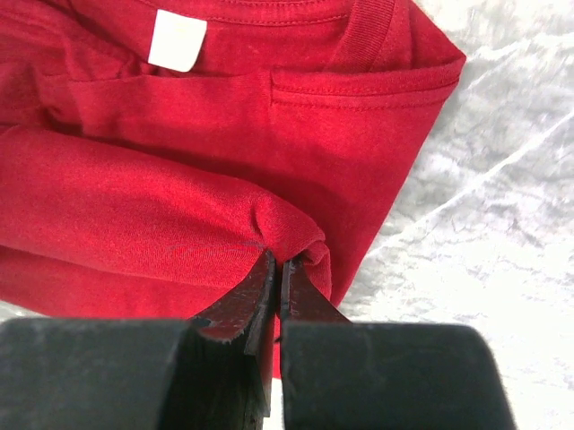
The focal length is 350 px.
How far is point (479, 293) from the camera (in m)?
0.23
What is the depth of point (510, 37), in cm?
16.0
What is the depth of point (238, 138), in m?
0.19
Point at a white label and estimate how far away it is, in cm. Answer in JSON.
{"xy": [178, 36], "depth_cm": 17.1}
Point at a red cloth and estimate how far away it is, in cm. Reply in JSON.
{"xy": [150, 178], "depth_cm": 15.5}
